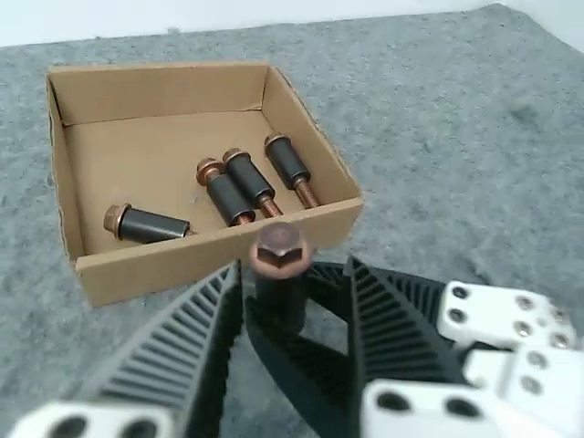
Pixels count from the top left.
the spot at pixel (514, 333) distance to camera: 4.8 inches
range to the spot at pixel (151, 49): 15.1 inches
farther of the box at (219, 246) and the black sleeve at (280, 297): The box
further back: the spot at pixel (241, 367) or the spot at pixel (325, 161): The spot at pixel (325, 161)
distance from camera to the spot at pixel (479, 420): 2.8 inches
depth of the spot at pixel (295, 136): 11.9 inches
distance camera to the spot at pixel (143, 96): 11.5 inches
